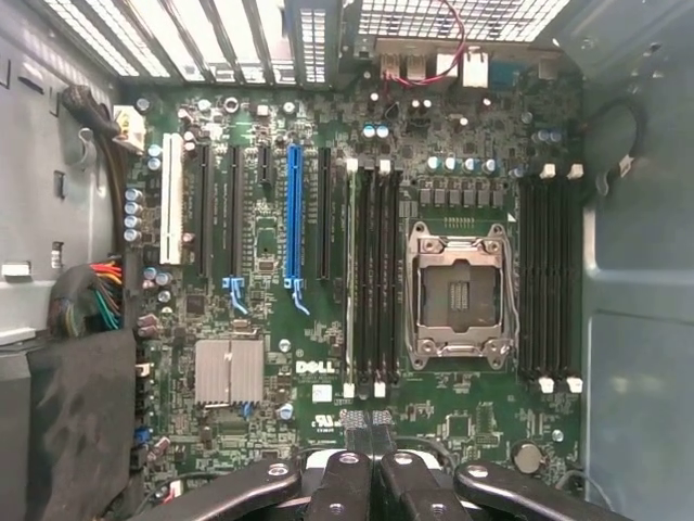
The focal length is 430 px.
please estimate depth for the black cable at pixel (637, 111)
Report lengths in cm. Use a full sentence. The range from the camera to the black cable at pixel (637, 111) is 25.7 cm.
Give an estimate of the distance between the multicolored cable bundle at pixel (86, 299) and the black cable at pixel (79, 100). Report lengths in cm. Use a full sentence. The straight-line distance between the multicolored cable bundle at pixel (86, 299) and the black cable at pixel (79, 100) is 10.9 cm.
